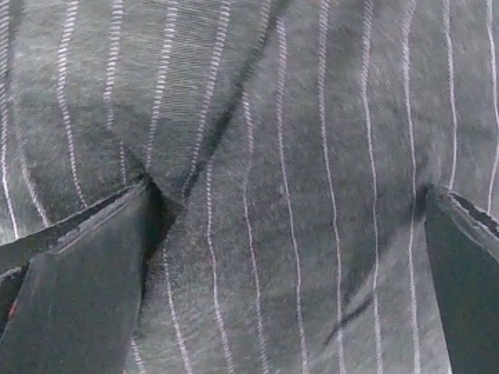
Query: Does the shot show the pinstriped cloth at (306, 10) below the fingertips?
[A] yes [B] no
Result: [B]
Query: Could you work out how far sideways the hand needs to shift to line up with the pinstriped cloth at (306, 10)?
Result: Right 0.4 centimeters.
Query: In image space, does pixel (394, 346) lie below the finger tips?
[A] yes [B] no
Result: [A]
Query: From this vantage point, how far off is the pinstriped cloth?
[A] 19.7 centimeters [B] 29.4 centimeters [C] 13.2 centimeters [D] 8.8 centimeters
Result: [C]
